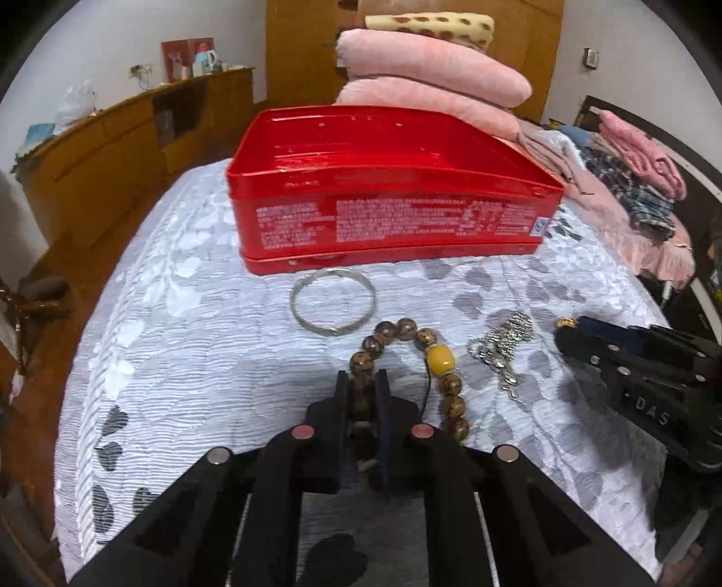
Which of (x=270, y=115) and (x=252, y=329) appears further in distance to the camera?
(x=270, y=115)

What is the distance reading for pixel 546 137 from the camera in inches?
30.17

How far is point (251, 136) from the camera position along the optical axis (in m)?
0.183

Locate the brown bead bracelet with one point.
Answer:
(409,334)

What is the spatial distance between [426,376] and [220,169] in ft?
1.070

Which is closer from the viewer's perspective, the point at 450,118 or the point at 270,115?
the point at 270,115

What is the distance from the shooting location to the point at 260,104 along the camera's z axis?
2696mm

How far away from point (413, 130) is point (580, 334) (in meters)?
0.316

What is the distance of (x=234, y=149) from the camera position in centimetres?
160.4

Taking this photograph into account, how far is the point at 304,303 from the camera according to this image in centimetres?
15.4

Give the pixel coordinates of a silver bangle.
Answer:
[333, 301]

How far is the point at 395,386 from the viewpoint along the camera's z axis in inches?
4.96

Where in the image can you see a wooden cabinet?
(136, 145)

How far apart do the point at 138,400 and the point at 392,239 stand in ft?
0.573

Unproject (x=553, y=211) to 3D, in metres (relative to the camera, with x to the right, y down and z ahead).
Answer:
(0.155, -0.077, 0.174)

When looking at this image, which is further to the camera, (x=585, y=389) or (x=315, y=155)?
(x=315, y=155)

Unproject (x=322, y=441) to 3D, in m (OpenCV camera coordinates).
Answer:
(-0.012, 0.040, 0.077)

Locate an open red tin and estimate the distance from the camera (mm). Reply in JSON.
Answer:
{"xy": [388, 217], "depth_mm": 153}

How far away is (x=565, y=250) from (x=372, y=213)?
21.3 centimetres

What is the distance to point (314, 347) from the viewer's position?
0.137m

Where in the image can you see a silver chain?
(501, 348)

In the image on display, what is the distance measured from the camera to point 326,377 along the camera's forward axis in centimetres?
12.7
